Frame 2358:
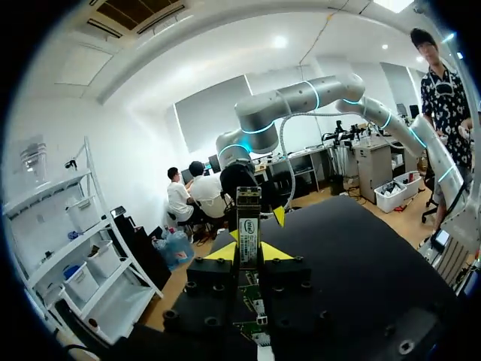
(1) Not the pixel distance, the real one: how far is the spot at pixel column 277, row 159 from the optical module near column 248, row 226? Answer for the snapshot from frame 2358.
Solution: About 2.57 m.
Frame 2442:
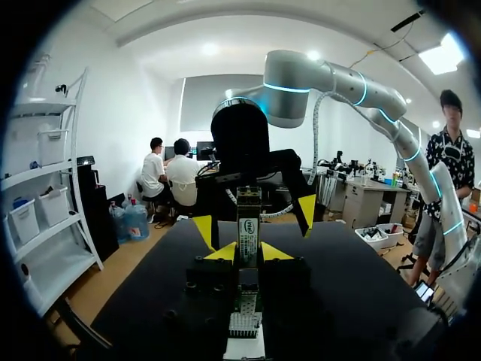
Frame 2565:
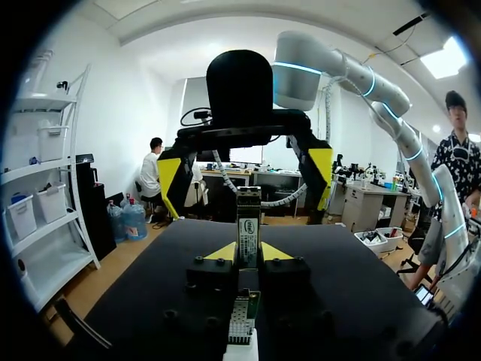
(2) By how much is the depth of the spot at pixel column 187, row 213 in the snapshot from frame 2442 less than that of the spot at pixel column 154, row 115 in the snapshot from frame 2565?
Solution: 0.43 m.
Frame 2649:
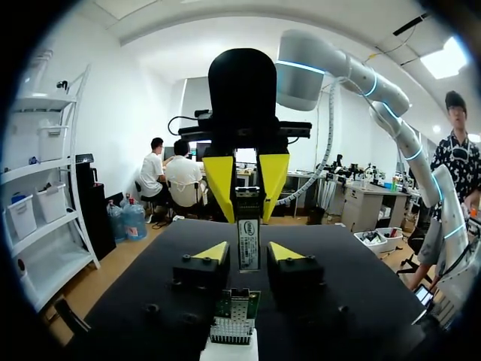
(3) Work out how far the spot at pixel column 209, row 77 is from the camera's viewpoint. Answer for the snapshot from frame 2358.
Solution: About 2.35 m.
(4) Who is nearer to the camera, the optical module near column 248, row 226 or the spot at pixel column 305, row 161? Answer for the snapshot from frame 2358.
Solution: The optical module near column 248, row 226.
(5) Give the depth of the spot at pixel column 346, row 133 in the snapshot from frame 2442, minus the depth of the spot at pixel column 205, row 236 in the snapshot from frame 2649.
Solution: 2.10 m.
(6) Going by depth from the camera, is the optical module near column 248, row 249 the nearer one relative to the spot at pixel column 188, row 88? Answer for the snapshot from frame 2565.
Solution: Yes.
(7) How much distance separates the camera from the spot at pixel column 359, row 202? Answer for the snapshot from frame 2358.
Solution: About 1.79 m.
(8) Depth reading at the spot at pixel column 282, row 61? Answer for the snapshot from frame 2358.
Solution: About 2.34 m.
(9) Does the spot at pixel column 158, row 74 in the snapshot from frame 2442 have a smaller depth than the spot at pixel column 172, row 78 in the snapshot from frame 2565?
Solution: Yes.
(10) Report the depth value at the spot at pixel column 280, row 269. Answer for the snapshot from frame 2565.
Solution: About 0.07 m.
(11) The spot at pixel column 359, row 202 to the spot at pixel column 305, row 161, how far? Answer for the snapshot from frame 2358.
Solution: About 1.25 m.
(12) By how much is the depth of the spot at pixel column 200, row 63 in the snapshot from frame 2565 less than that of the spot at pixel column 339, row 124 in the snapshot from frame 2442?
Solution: 0.48 m.
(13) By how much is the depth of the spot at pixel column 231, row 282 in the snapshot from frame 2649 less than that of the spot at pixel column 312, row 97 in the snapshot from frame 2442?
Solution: 2.27 m.
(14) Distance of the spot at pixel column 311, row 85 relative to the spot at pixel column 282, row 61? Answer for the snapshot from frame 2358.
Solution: About 2.92 m.
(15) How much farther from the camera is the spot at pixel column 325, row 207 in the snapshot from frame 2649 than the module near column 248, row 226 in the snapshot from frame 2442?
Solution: 2.24 m.
